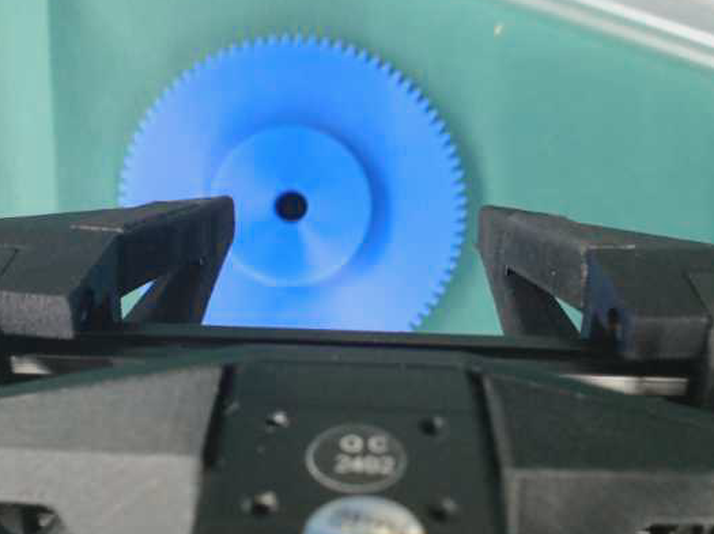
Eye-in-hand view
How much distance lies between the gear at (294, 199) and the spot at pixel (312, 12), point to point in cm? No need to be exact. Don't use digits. six centimetres
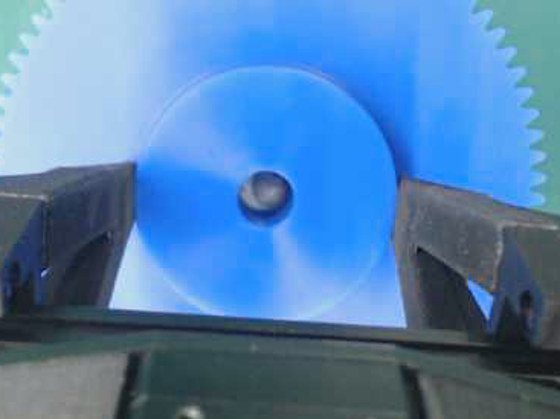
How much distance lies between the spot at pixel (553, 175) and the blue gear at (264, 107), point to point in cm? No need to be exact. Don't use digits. thirteen centimetres
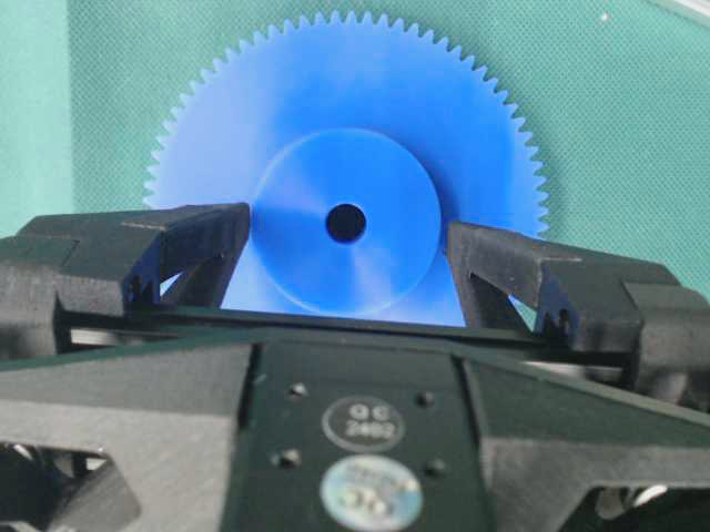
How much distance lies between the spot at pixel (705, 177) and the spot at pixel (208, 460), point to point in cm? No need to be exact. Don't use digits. sixteen centimetres
